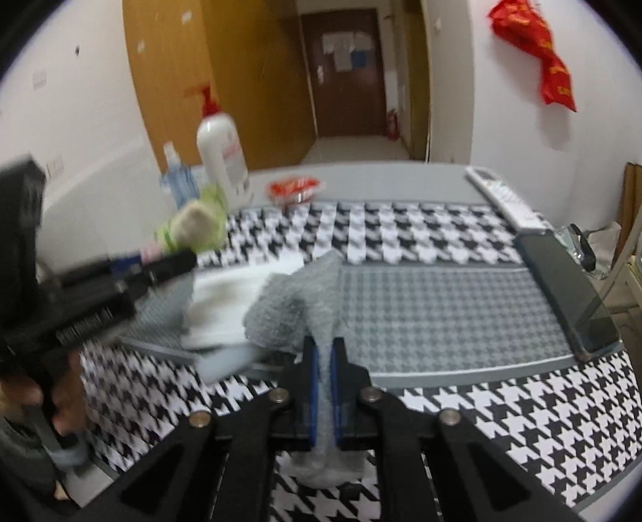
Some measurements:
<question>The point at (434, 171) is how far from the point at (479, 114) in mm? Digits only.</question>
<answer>892</answer>
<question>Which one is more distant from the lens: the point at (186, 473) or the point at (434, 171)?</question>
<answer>point at (434, 171)</answer>
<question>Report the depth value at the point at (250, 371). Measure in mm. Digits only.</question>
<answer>171</answer>
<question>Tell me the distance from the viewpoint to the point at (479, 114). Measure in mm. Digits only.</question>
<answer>882</answer>
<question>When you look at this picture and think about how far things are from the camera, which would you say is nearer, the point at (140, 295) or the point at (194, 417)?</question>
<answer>point at (194, 417)</answer>
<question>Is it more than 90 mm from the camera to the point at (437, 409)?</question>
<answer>yes</answer>
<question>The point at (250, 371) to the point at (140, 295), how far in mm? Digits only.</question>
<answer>96</answer>
